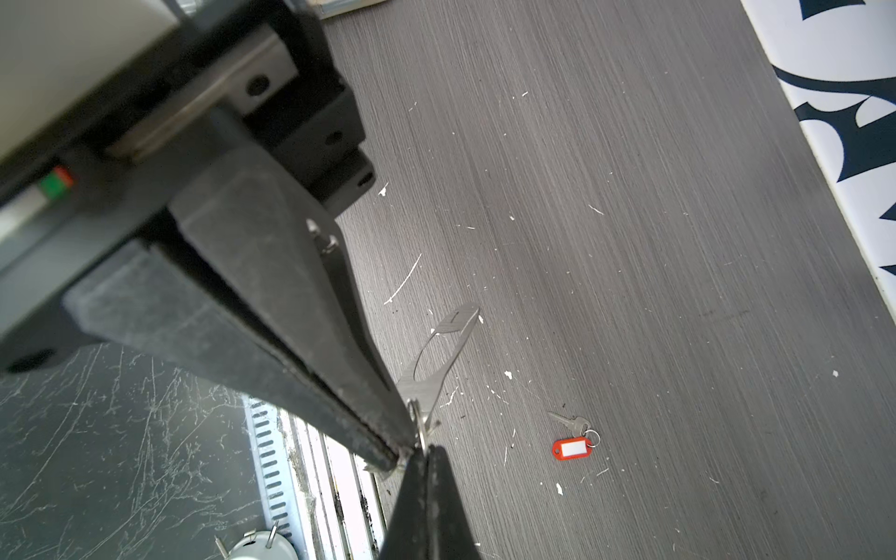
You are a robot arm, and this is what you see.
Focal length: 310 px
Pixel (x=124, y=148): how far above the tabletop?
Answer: 338 mm.
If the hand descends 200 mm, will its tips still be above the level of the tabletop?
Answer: Yes.
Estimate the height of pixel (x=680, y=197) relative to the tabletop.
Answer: 0 mm.
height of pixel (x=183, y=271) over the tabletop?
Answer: 336 mm.
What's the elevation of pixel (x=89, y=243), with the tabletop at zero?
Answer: 339 mm.
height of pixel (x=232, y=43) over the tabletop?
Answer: 341 mm.
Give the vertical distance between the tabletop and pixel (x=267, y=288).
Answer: 332 mm.
